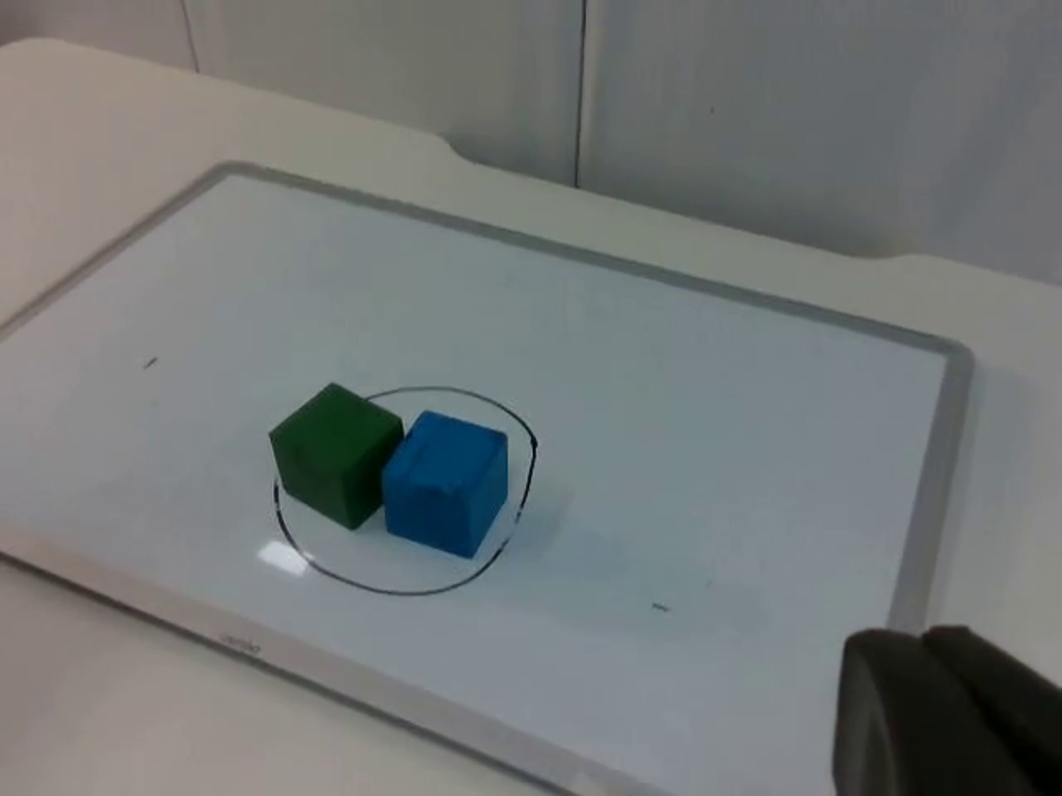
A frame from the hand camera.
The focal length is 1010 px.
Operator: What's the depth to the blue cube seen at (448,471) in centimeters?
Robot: 49.5
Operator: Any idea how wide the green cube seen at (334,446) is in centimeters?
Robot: 5.8
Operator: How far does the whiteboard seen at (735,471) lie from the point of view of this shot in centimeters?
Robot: 57.3
